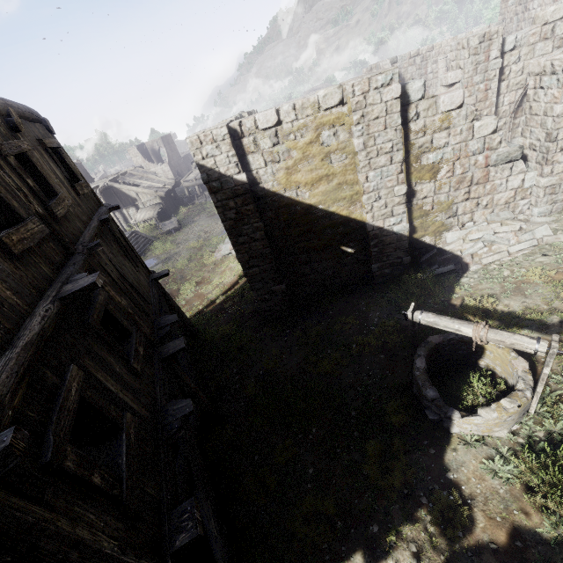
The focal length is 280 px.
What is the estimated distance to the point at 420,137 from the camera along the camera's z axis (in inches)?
326

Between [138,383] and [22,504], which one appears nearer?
[22,504]

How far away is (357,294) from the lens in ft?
35.9

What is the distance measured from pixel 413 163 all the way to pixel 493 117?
2315 millimetres

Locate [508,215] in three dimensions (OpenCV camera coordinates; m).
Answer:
(7.54, -2.21, 9.37)

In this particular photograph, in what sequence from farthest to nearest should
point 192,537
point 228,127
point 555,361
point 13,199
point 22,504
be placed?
point 228,127 → point 555,361 → point 13,199 → point 192,537 → point 22,504

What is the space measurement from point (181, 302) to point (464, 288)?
1484 centimetres

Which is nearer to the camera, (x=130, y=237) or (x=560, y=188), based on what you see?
(x=560, y=188)

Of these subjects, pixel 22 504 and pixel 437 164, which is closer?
pixel 22 504

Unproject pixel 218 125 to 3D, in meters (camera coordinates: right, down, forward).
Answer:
(-1.88, -4.66, 8.41)

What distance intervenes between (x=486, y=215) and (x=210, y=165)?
9.28 m

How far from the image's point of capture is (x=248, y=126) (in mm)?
8195

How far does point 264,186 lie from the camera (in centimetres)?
916

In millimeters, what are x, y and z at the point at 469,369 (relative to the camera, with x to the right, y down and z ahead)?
(4123, 1921, 6180)

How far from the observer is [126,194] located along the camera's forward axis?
109 ft

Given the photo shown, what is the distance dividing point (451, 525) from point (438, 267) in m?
7.27

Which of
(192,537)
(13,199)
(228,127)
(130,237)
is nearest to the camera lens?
(192,537)

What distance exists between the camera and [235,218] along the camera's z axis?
951cm

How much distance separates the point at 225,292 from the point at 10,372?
13.7 meters

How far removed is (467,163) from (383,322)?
18.2ft

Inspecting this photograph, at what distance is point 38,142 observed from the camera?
661 centimetres

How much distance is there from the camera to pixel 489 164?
8688 millimetres

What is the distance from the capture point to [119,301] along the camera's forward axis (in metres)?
6.19
